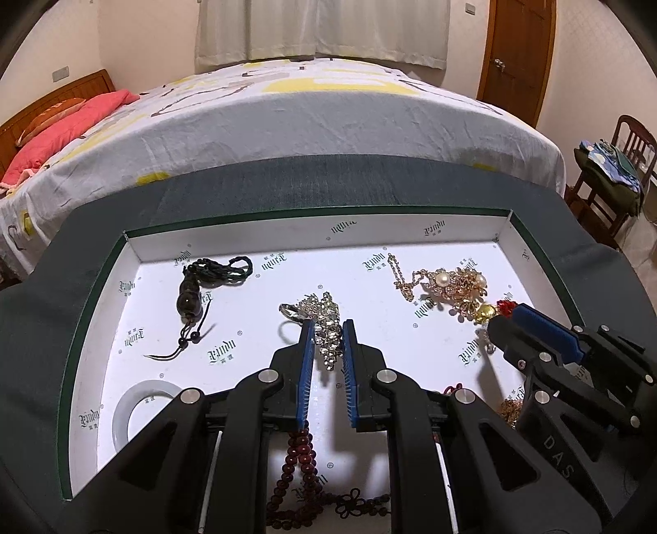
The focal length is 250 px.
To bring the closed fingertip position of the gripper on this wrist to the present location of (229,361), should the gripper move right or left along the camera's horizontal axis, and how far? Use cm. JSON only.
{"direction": "left", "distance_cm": 5.6}

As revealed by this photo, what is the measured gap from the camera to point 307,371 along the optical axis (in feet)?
0.28

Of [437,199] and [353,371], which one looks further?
[437,199]

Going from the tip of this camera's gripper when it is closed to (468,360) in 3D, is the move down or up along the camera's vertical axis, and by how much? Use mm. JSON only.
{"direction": "down", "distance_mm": 23}

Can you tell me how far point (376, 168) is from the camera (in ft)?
1.02

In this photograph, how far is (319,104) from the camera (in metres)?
0.30

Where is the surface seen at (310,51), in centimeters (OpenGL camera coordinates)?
(-11.2, 131.9, -114.3)

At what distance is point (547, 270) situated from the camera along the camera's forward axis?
0.457 ft

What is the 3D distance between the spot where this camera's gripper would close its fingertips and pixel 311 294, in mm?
36

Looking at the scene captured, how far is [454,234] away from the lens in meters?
0.19

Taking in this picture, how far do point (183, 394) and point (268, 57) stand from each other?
5.730ft

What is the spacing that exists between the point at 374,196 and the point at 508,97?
2271mm

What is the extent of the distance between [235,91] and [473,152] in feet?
1.48

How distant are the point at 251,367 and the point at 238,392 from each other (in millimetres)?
66

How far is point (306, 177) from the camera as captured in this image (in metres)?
0.29

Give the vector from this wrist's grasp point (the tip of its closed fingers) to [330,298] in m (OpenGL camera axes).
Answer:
(0.001, 0.016, -0.012)

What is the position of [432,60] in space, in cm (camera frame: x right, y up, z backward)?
(70.3, 139.6, -119.0)

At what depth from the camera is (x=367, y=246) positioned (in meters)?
0.19

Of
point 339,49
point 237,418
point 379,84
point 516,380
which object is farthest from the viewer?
point 339,49

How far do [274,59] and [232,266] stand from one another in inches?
64.69

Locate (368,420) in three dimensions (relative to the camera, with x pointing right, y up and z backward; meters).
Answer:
(0.011, -0.045, -0.064)

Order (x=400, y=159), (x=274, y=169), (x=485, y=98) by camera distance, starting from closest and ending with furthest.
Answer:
(x=274, y=169)
(x=400, y=159)
(x=485, y=98)

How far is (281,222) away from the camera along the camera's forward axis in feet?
0.55

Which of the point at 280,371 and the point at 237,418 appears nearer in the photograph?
the point at 237,418

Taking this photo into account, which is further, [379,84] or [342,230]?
[379,84]

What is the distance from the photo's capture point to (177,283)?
16.4 centimetres

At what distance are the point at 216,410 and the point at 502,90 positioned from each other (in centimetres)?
243.6
